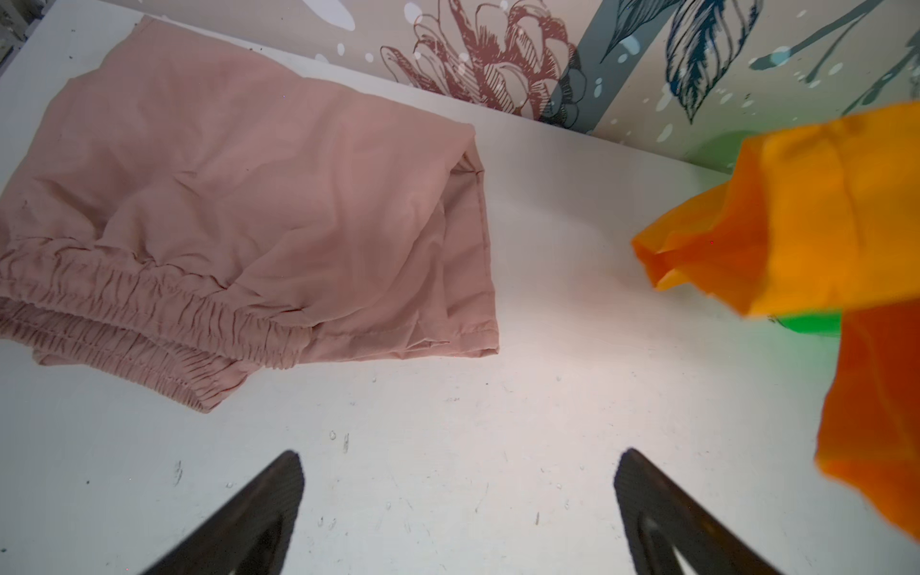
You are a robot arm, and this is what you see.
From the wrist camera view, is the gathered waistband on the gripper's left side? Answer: yes
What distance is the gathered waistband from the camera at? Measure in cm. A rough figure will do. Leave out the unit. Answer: 19
